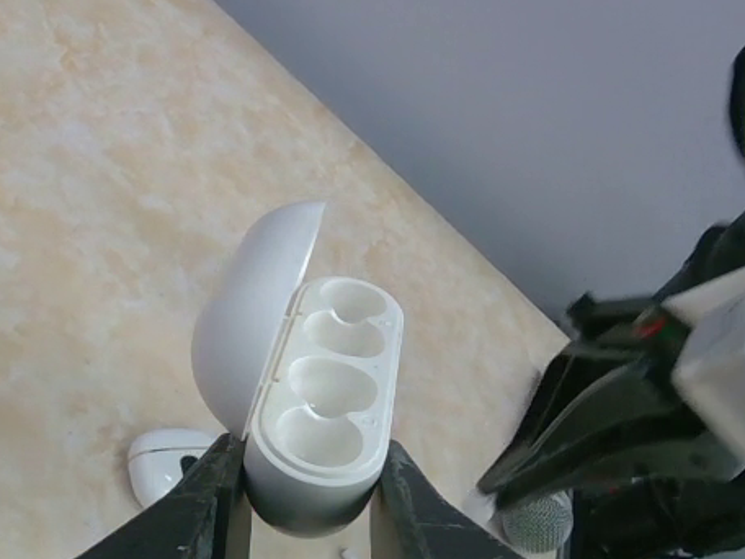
Teleop here, how wide is the white charging case located at <298, 342> so I can set the jaws? -> 4.1 centimetres
